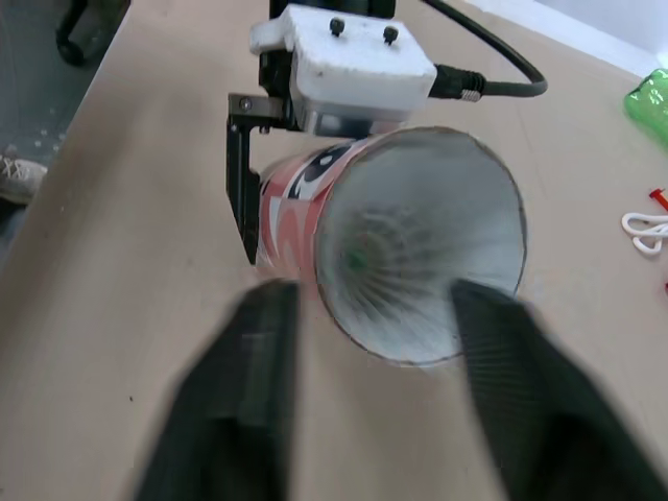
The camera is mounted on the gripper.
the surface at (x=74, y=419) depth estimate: 7 in.
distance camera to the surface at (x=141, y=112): 11 in.
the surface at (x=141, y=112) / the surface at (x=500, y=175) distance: 10 in.
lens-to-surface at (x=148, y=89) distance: 11 in.
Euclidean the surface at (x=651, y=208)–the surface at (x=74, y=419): 21 in.
